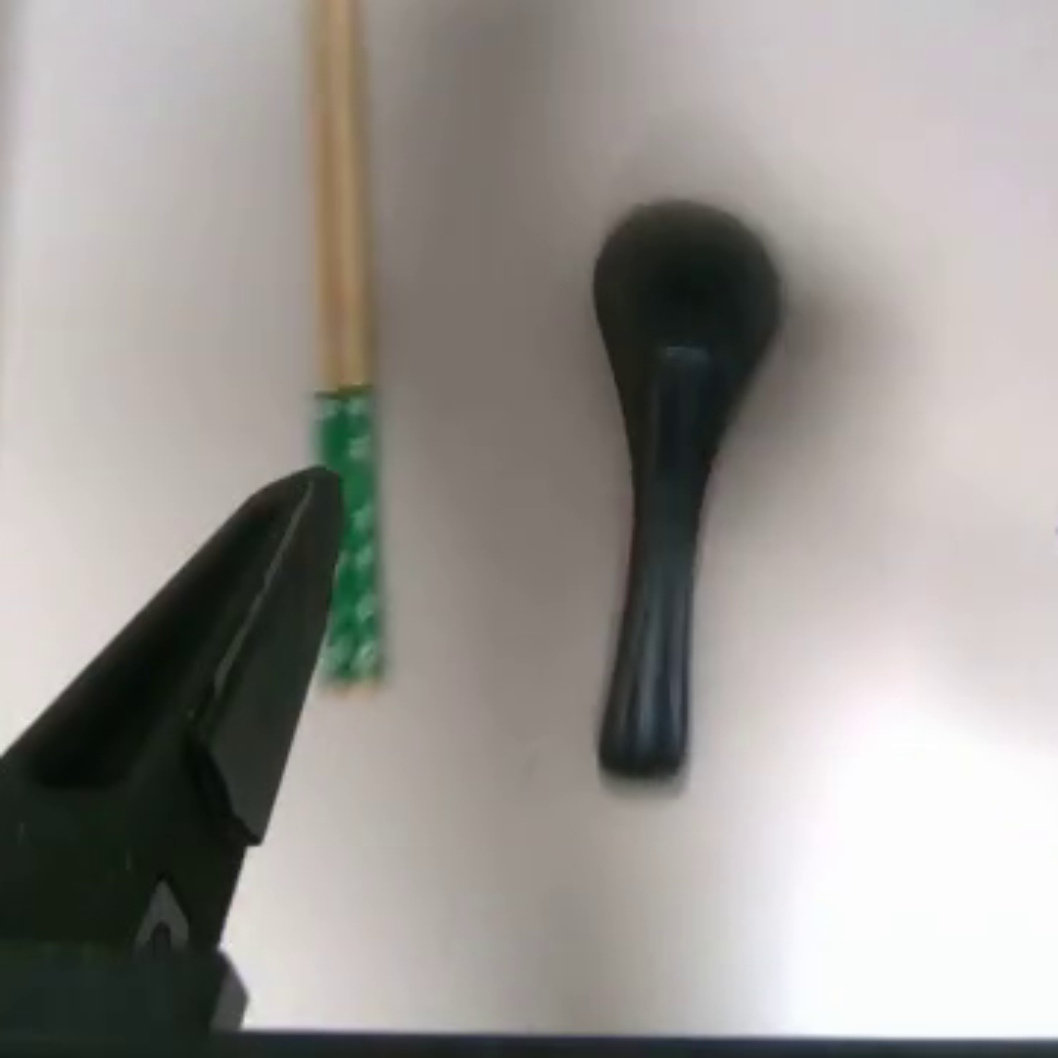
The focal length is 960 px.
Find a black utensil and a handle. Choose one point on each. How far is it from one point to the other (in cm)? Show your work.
Black utensil: at (686, 283), depth ≈ 22.8 cm
Handle: at (648, 706), depth ≈ 23.6 cm
Gap in the image plane ≈ 10.2 cm
Depth gap = 23.6 - 22.8 = 0.8 cm
Distance = √(gap in the image plane² + depth gap²) = √(10.2² + 0.8²) = 10.2 cm
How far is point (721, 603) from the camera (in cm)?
25.4
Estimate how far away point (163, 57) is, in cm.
24.9
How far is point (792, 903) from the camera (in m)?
0.248
